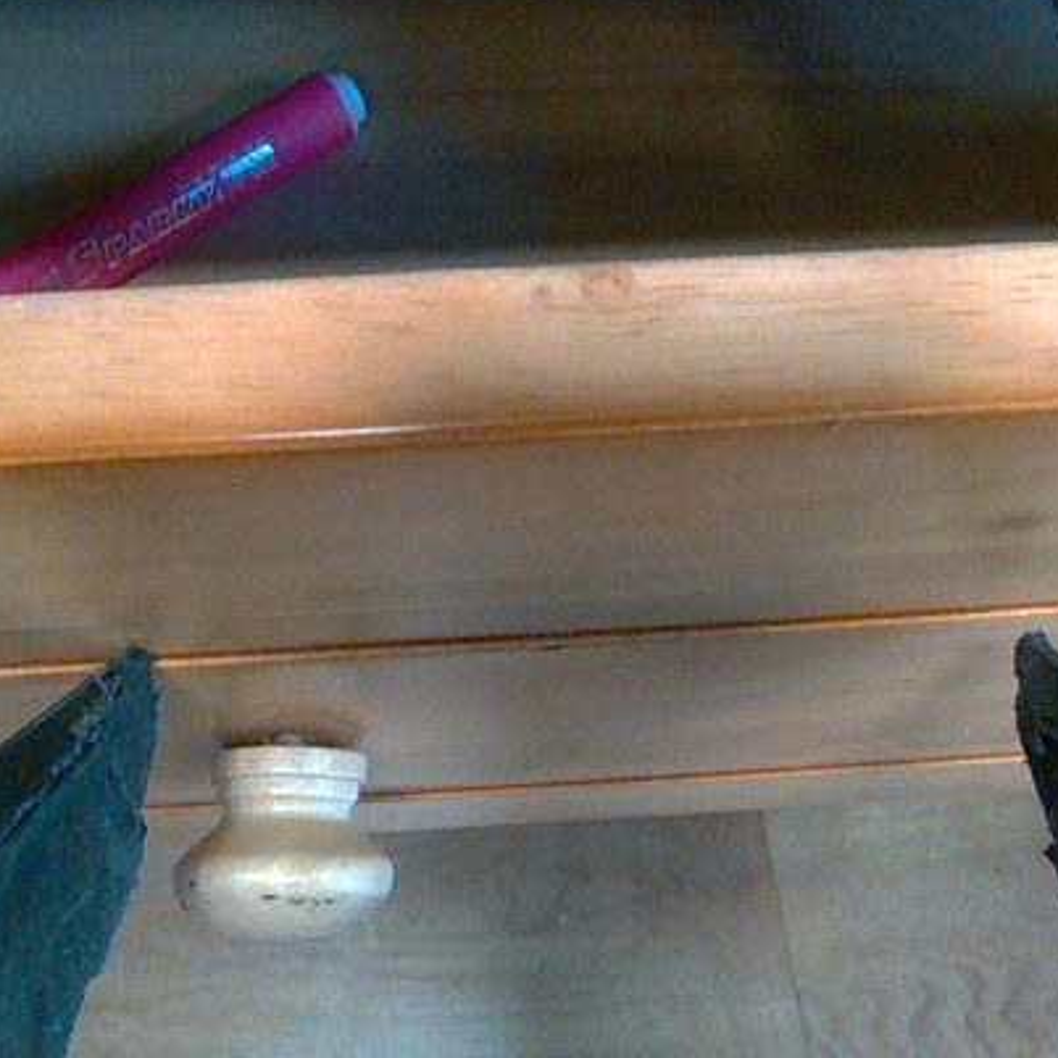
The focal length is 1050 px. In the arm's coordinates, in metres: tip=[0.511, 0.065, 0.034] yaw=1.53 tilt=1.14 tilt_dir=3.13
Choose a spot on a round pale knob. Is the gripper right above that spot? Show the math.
Round pale knob: at (288, 838)
Going straight down, the gripper lands at: (568, 673)
Offset right in the image ≈ -0.028 m
Offset up in the image ≈ -0.012 m
Image right, in the arm's axes = (cos(yaw), sin(yaw)) = (cos(1.53), sin(1.53)) = (0.041, 0.999)
Image up, in the arm's axes = (-sin(yaw), cos(yaw)) = (-0.999, 0.041)
Move = offset right × image right + offset up × image up = -0.028 × (0.041, 0.999) + (-0.012) × (-0.999, 0.041) = (0.011, -0.028) m
Goal = tip + move = (0.511, 0.065) + (0.011, -0.028) = (0.522, 0.037) m
Distance to move = √(0.011² + (-0.028)²) = 0.030 m
Lined up (within 0.02 m)? 0.030 ≥ 0.02, so no
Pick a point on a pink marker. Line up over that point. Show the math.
Pink marker: at (172, 190)
Going straight down, the gripper lands at: (568, 673)
Offset right in the image ≈ -0.072 m
Offset up in the image ≈ 0.117 m
Image right, in the arm's axes = (cos(yaw), sin(yaw)) = (cos(1.53), sin(1.53)) = (0.041, 0.999)
Image up, in the arm's axes = (-sin(yaw), cos(yaw)) = (-0.999, 0.041)
Move = offset right × image right + offset up × image up = -0.072 × (0.041, 0.999) + 0.117 × (-0.999, 0.041) = (-0.120, -0.067) m
Goal = tip + move = (0.511, 0.065) + (-0.120, -0.067) = (0.391, -0.002) m
Distance to move = √((-0.120)² + (-0.067)²) = 0.137 m
Lined up to begin with (within 0.02 m)? 0.137 ≥ 0.02, so no
